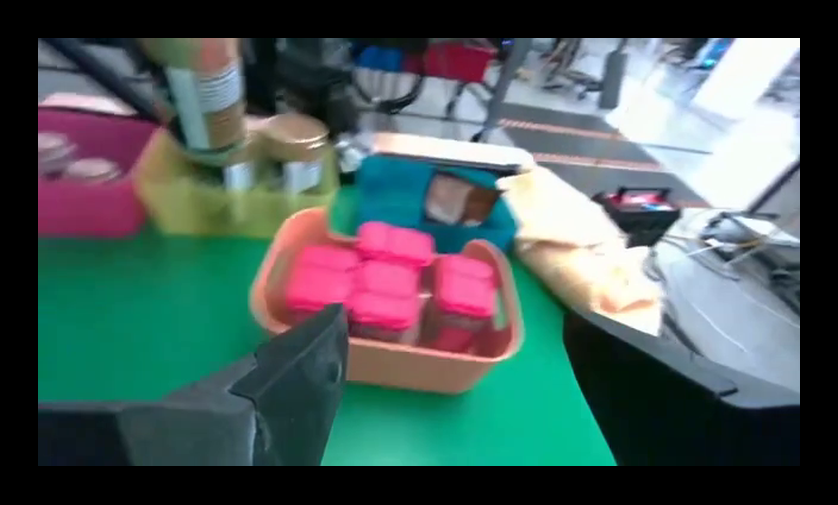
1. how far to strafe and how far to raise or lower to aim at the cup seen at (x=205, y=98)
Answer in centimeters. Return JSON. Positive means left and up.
{"left_cm": 16.8, "up_cm": 6.5}
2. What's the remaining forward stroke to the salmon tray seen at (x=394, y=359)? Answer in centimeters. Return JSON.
{"value_cm": 14.3}
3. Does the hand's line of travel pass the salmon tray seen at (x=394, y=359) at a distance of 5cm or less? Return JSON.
{"value": false}
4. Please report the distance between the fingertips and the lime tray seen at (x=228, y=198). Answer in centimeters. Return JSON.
{"value_cm": 35.0}
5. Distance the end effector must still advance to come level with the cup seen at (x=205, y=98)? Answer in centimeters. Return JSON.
{"value_cm": 19.6}
